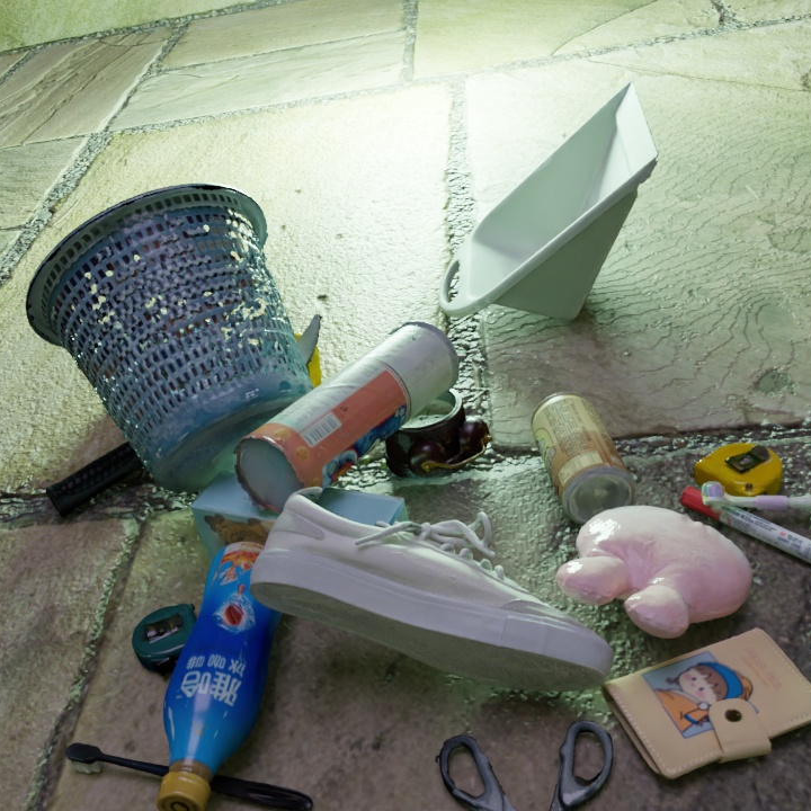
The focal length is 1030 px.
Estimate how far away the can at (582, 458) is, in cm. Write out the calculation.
Edges: (553, 394), (603, 511)
Physical size parallel to the image plane ≈ 10.4 cm
Size in pixels = √((603 − 553)² + (511 − 394)²) = 127 px
Distance = focal length × physical size / size in pixels = 1030 × 10.4 / 127 = 84.3 cm
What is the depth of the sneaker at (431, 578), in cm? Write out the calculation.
Edges: (271, 527), (612, 651)
Physical size parallel to the image plane ≈ 24.4 cm
Size in pixels = √((612 − 271)² + (651 − 527)²) = 363 px
Distance = focal length × physical size / size in pixels = 1030 × 24.4 / 363 = 69.2 cm
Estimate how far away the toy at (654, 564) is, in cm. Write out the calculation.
Edges: (578, 533), (741, 607)
Physical size parallel to the image plane ≈ 12.3 cm
Size in pixels = √((741 − 578)² + (607 − 533)²) = 179 px
Distance = focal length × physical size / size in pixels = 1030 × 12.3 / 179 = 70.8 cm
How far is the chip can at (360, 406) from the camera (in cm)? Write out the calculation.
Edges: (244, 490), (452, 343)
Physical size parallel to the image plane ≈ 20.3 cm
Size in pixels = √((452 − 244)² + (490 − 343)²) = 255 px
Distance = focal length × physical size / size in pixels = 1030 × 20.3 / 255 = 82.0 cm
